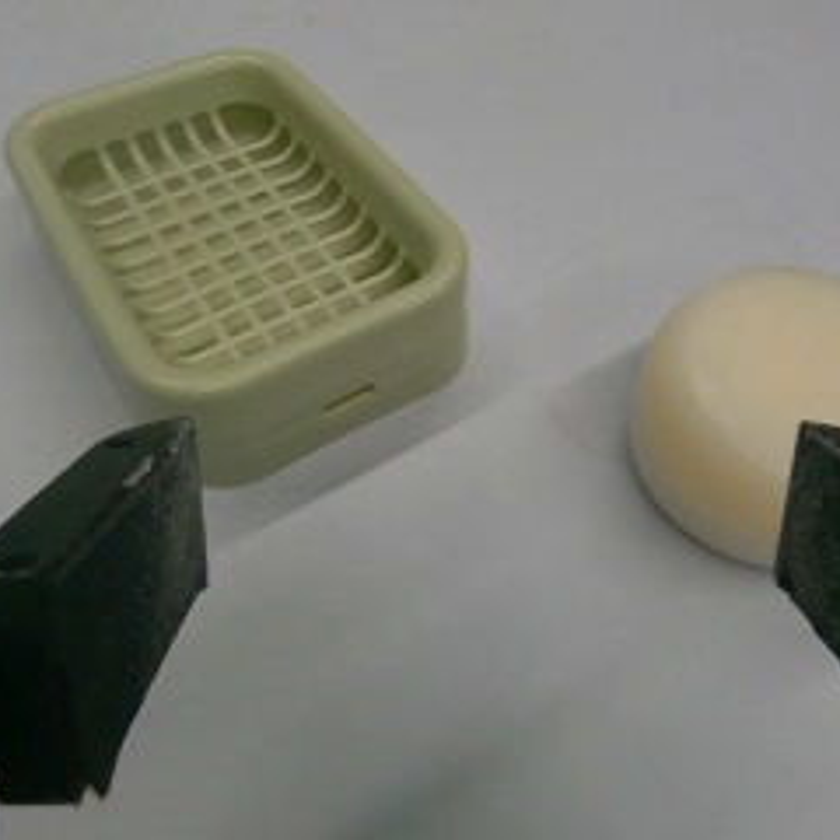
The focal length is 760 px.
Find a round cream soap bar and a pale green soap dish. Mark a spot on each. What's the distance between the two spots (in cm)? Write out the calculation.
Round cream soap bar: pixel (785, 348), depth ≈ 15.8 cm
Pale green soap dish: pixel (260, 253), depth ≈ 20.4 cm
Offset in the image plane ≈ 12.3 cm
Depth offset = 20.4 − 15.8 = 4.6 cm
Distance = √(offset in the image plane² + depth offset²) = √(12.3² + 4.6²) = 13.1 cm
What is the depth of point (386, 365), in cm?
17.8
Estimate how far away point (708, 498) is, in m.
0.153
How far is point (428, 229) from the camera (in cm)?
18.3
